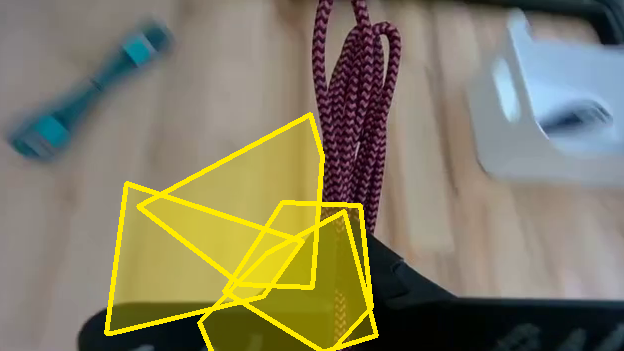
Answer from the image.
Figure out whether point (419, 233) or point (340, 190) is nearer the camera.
point (340, 190)
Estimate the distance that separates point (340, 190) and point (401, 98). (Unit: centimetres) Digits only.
26.6
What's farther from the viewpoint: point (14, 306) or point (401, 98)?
point (401, 98)
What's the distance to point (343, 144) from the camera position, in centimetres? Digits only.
10.5
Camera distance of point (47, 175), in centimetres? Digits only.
25.8
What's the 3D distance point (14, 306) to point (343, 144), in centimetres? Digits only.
26.9
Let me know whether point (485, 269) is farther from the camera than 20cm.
yes
